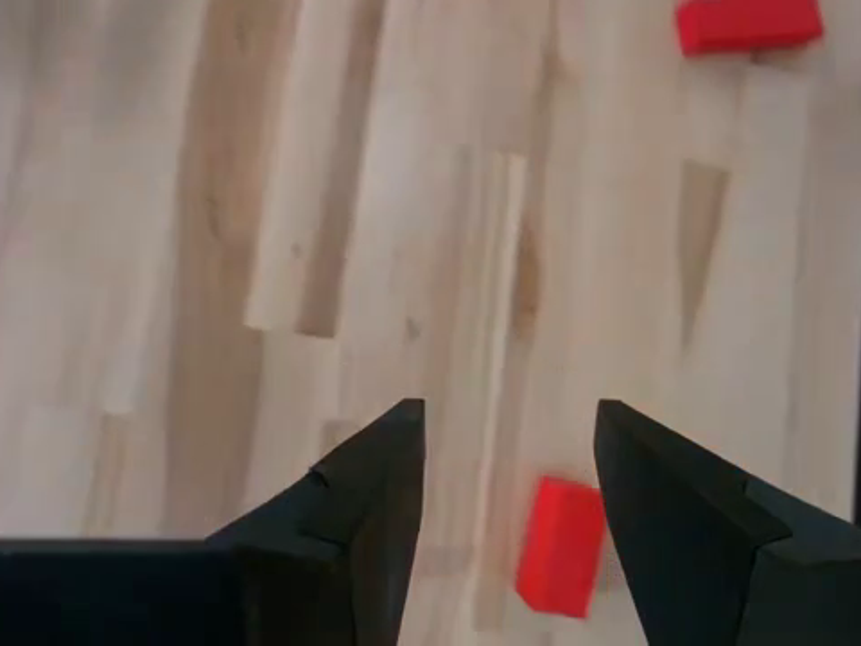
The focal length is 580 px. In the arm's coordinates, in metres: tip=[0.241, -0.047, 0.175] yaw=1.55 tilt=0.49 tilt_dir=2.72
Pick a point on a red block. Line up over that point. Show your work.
Red block: pixel (567, 517)
Going straight down, the gripper lands at: (411, 403)
Offset right in the picture ≈ 0.072 m
Offset up in the picture ≈ -0.056 m
Picture right, in the arm's axes = (cos(yaw), sin(yaw)) = (cos(1.55), sin(1.55)) = (0.021, 1.000)
Picture up, in the arm's axes = (-sin(yaw), cos(yaw)) = (-1.000, 0.021)
Move = offset right × picture right + offset up × picture up = 0.072 × (0.021, 1.000) + (-0.056) × (-1.000, 0.021) = (0.058, 0.071) m
Goal = tip + move = (0.241, -0.047) + (0.058, 0.071) = (0.299, 0.024) m
Distance to move = √(0.058² + 0.071²) = 0.092 m
Already lined up (within 0.02 m)? 0.092 ≥ 0.02, so no
